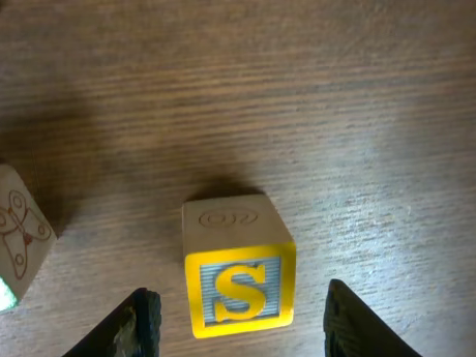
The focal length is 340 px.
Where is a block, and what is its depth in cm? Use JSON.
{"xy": [240, 247], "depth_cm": 8.9}
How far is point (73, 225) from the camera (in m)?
0.111
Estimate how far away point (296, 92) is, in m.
0.104
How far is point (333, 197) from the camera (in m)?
0.121
